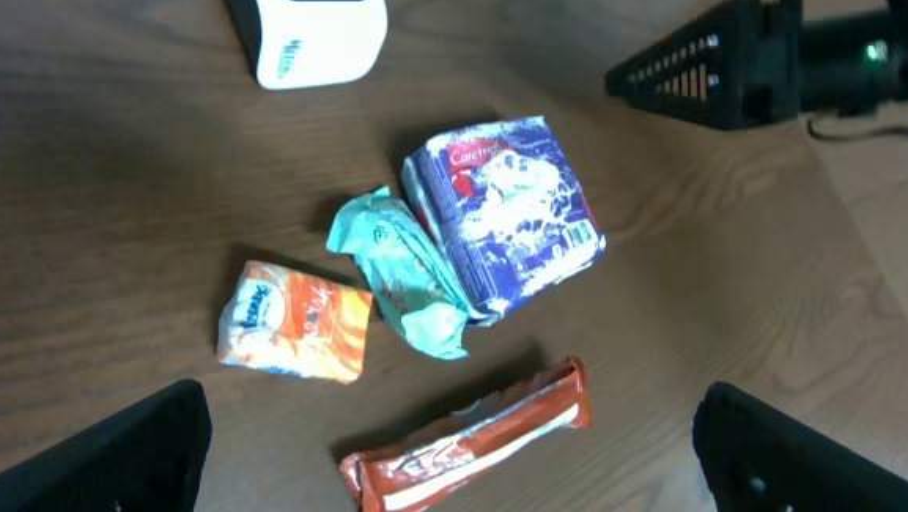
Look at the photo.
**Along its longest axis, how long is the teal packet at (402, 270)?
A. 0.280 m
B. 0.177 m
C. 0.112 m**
C

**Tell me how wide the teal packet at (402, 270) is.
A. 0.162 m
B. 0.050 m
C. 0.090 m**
B

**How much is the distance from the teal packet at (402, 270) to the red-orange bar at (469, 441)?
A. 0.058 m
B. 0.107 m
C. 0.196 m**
B

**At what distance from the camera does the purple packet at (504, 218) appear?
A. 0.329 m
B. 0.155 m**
A

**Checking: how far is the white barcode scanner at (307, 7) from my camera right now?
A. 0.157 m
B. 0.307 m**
B

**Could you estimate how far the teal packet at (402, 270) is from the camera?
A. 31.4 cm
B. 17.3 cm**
A

